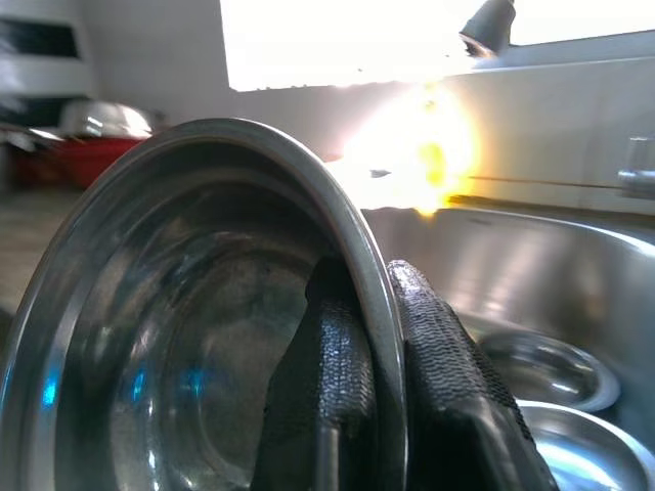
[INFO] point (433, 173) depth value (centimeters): 67.6
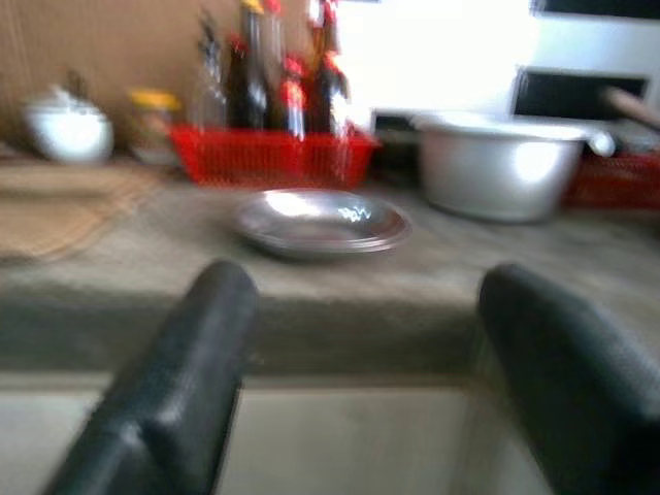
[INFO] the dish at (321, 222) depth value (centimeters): 49.6
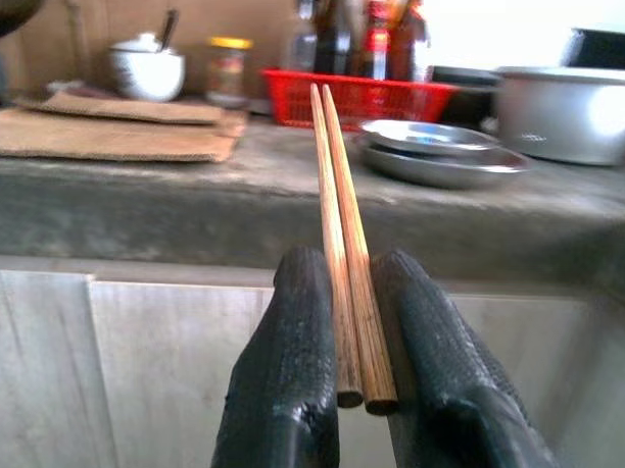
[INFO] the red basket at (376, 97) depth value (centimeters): 65.8
